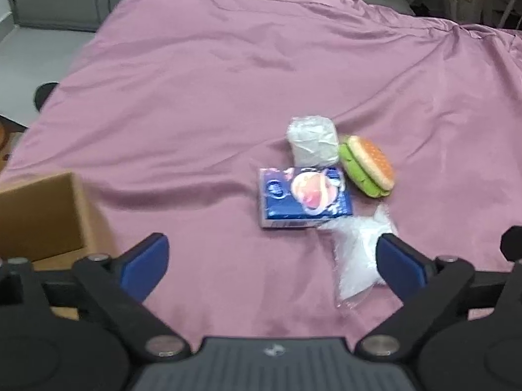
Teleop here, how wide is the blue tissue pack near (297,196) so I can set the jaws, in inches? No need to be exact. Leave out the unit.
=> 3
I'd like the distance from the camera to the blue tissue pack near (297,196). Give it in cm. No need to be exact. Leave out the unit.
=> 30
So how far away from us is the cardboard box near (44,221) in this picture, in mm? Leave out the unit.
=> 218
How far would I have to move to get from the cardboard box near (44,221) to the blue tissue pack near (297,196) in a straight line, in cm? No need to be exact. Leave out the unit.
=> 20
